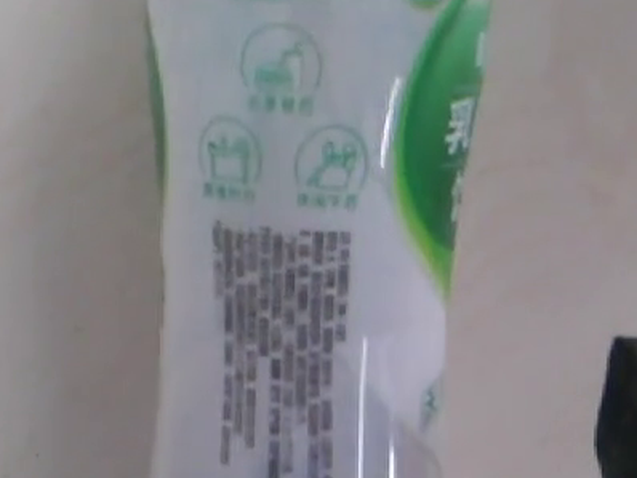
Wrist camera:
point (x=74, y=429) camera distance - 8 inches
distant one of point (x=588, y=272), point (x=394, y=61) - point (x=588, y=272)
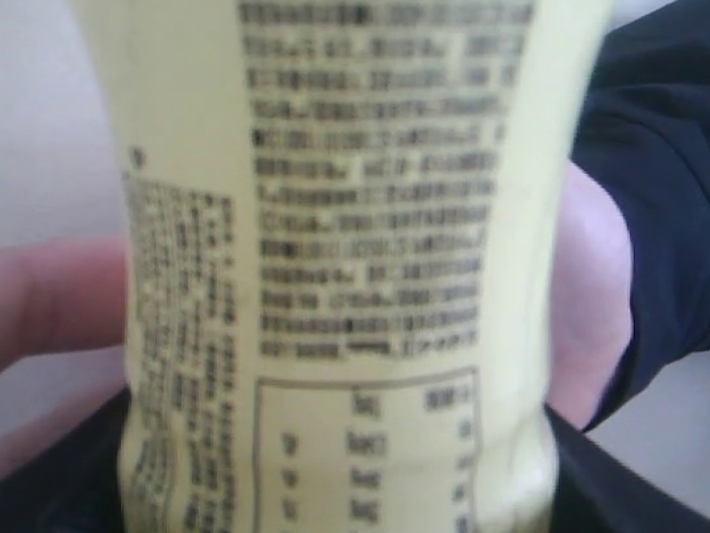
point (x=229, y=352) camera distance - 3 inches
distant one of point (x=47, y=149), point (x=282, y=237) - point (x=47, y=149)
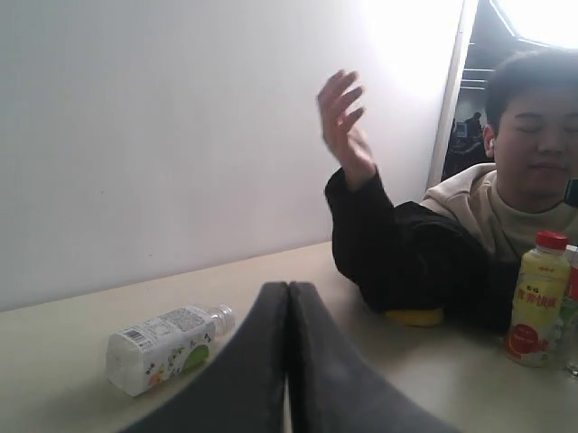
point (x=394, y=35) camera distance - 41 inches
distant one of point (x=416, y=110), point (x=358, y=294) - point (x=416, y=110)
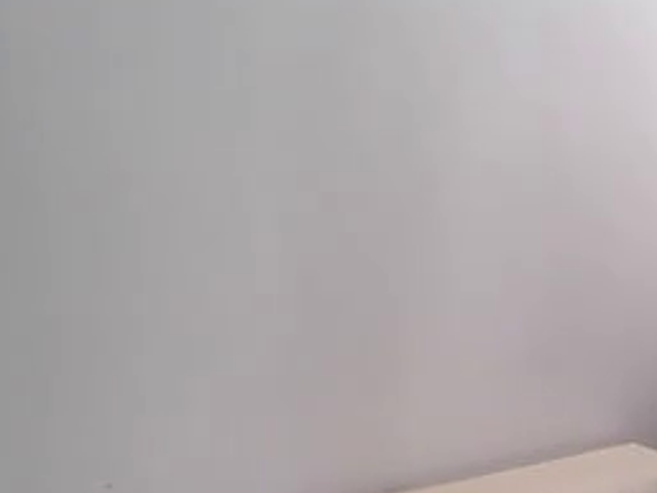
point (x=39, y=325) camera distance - 29 inches
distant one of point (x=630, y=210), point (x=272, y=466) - point (x=630, y=210)
